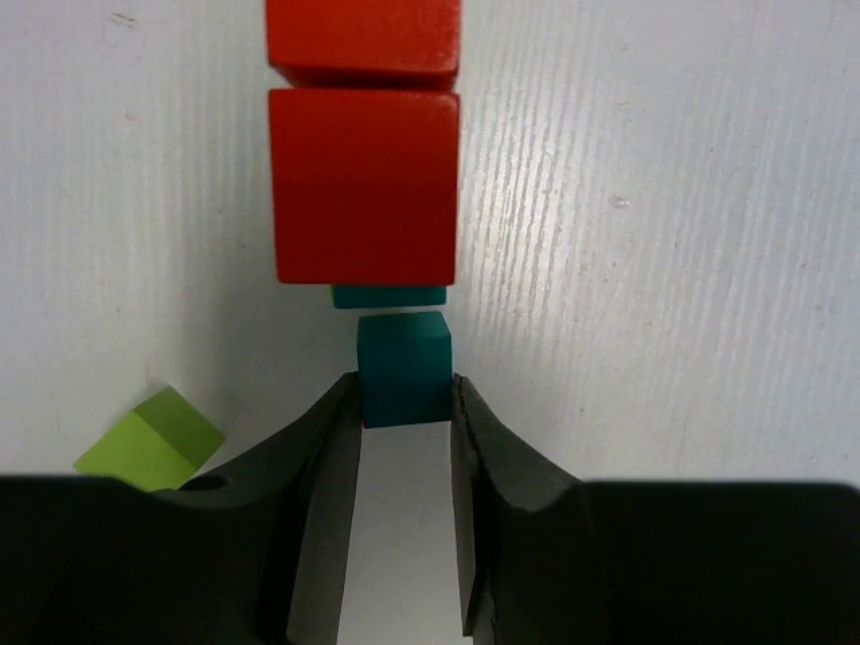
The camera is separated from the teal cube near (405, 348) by 13.9 cm.
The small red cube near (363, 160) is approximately 2.4 cm in width.
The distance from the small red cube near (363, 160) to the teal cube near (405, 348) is 7.6 cm.
